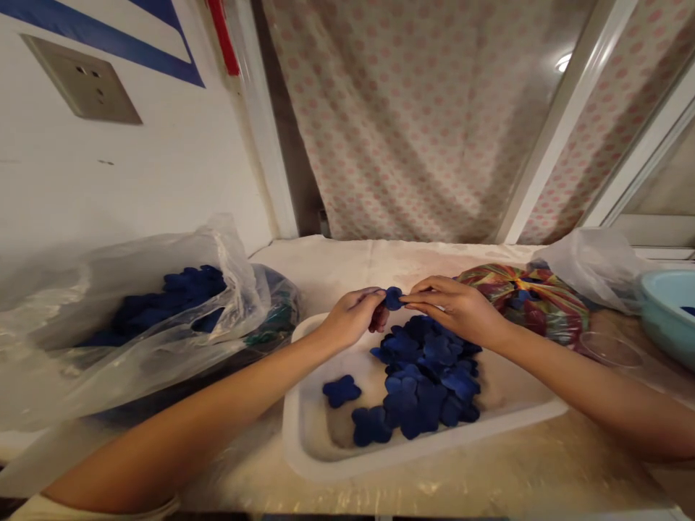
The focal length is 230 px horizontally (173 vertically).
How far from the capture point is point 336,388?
0.290 meters

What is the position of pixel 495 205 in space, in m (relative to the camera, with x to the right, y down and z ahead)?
(0.546, -0.271, 0.763)

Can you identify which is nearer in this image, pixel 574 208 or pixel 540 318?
pixel 540 318

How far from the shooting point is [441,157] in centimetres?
69.4

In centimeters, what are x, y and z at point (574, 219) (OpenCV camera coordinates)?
(89.5, -21.4, 76.6)

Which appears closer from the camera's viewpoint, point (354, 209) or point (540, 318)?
point (540, 318)

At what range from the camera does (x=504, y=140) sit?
2.022ft

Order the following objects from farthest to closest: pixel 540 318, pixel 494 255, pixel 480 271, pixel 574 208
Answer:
pixel 574 208 > pixel 494 255 > pixel 480 271 > pixel 540 318

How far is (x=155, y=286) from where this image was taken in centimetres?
42.6

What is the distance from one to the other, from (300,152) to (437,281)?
2.480 feet

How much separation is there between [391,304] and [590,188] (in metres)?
1.023

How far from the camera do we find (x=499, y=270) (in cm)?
39.6

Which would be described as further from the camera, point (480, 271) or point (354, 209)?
point (354, 209)

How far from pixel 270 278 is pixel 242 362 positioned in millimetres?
182

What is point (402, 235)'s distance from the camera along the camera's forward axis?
0.902 meters

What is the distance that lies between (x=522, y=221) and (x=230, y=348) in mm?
869

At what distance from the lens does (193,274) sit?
0.438 metres

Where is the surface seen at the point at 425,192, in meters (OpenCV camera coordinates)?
(0.292, -0.335, 0.810)

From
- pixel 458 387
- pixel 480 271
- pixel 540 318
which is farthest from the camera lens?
pixel 480 271

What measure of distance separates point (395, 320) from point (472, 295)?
0.590 ft

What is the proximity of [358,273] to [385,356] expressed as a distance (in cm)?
29.6

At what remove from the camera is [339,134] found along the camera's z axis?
69.2 cm

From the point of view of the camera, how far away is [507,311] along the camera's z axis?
0.329 m
